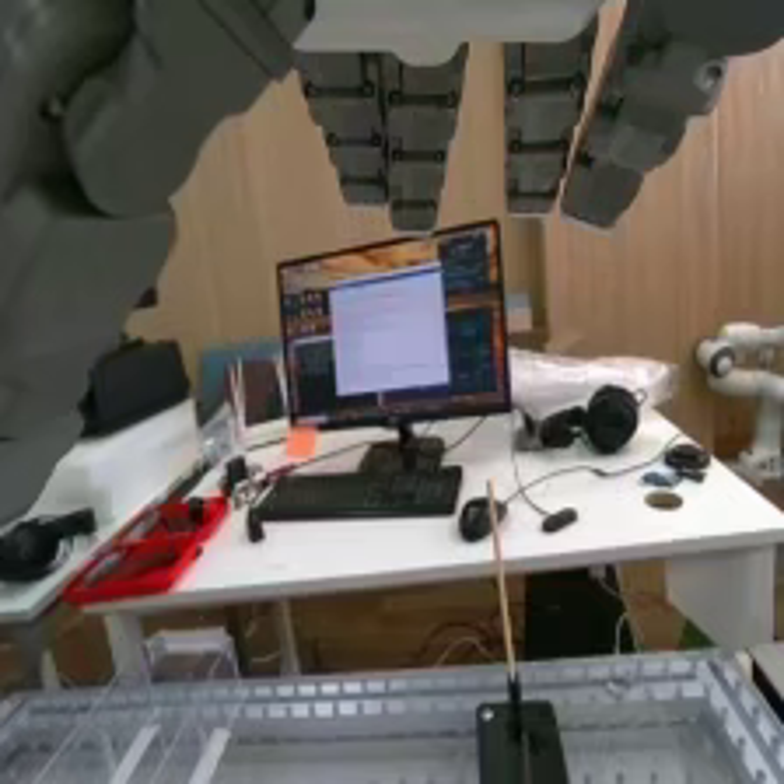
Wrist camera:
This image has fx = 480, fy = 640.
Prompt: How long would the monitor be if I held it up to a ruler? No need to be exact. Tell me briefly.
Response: Roughly 51cm.

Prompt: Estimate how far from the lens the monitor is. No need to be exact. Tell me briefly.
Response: Roughly 109cm.

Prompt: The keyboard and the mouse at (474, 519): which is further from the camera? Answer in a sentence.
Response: The keyboard is further away.

